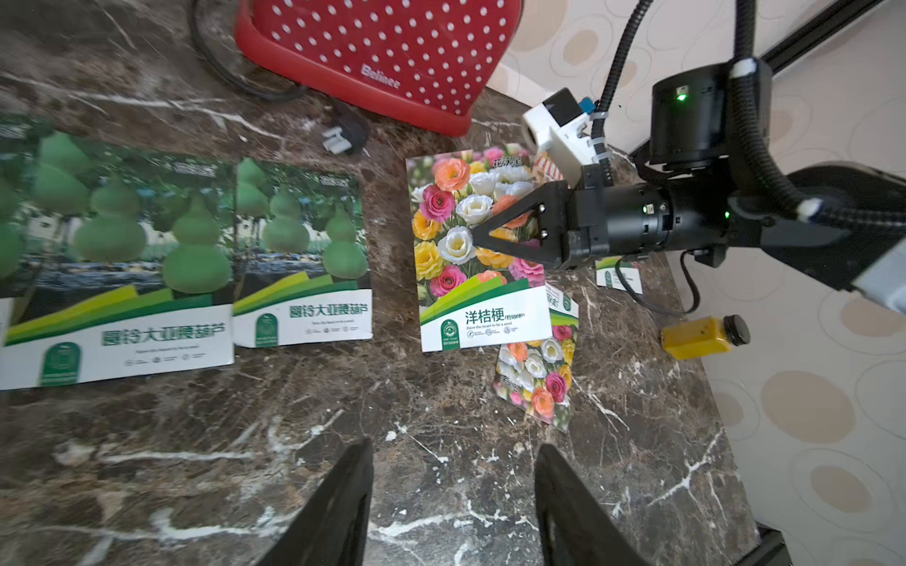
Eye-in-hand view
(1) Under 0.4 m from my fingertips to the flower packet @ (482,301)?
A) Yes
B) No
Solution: A
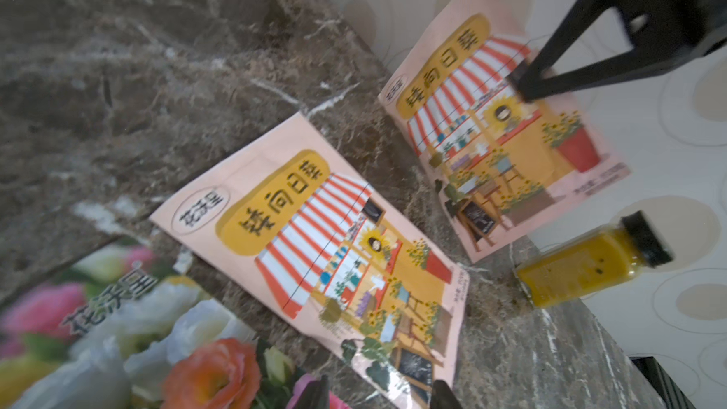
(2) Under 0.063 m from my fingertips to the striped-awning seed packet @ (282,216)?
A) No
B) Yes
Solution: A
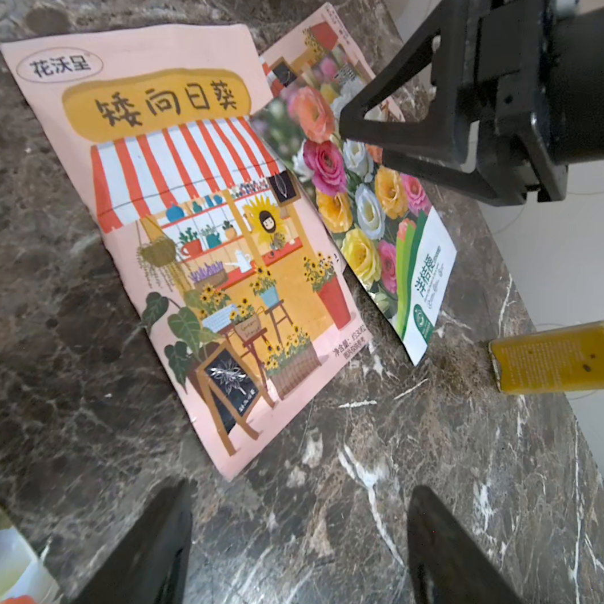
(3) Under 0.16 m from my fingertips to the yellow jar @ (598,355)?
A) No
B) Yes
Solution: A
